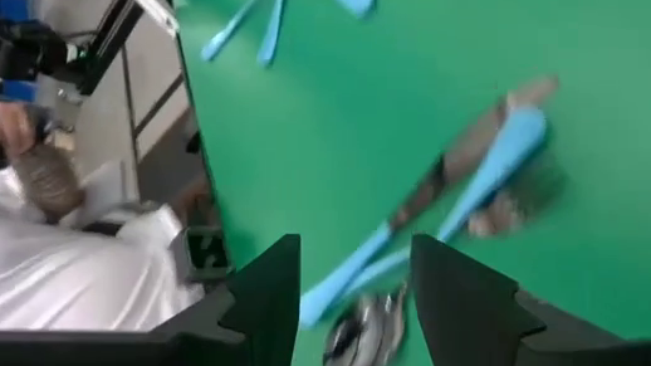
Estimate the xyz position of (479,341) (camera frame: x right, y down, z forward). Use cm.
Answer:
(2.7, 2.8, 7.1)

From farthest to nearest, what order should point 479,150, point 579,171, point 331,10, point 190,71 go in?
point 190,71
point 331,10
point 479,150
point 579,171

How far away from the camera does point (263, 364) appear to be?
6.2 cm

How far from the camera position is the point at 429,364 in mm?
246

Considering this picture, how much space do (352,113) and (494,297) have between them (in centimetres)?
25.6

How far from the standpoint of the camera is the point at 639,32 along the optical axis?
7.96 inches

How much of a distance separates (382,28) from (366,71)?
0.034m

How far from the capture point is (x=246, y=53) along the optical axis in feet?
1.383

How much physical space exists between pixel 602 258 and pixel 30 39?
2.865ft

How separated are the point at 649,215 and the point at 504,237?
6.5 cm

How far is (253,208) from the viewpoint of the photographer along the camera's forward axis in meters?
0.375

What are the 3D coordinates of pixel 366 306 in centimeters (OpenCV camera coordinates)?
(2.7, 8.2, 27.3)

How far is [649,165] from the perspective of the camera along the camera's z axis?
192mm

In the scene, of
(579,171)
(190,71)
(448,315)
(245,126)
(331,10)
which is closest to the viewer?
(448,315)

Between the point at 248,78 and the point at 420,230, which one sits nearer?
the point at 420,230

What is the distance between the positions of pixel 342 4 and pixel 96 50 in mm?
604

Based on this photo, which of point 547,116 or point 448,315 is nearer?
point 448,315

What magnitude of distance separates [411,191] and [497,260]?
69mm

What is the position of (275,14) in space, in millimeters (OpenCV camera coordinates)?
(-49, -166, 395)

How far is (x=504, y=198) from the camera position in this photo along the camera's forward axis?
0.752 ft

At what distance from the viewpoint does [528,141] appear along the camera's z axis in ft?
0.723

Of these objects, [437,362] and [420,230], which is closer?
[437,362]

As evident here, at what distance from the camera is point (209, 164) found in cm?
43.6
